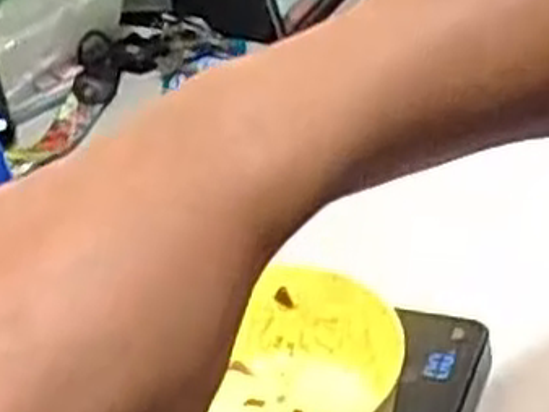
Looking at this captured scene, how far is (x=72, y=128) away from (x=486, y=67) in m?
0.51

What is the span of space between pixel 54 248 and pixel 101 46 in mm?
615

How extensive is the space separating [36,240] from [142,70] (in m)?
0.60

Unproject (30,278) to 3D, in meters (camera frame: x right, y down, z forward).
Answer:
(-0.052, 0.015, 0.245)

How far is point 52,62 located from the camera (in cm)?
81.3

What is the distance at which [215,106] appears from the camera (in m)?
0.27

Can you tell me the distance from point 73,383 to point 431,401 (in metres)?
0.28

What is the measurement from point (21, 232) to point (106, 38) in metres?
0.60

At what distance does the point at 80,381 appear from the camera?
23.6cm

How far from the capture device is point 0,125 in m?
0.76

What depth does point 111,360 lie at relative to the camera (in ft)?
0.79

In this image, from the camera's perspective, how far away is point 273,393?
50.7cm

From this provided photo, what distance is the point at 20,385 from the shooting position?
23.1 cm

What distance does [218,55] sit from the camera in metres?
0.84

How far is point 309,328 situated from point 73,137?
1.006ft

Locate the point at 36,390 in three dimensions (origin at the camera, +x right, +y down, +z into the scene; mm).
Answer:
(-48, 37, 232)

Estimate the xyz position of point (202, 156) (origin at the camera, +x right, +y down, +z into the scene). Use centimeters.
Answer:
(-1.7, -1.1, 26.1)

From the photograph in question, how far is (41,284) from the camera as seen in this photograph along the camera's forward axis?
0.797 feet
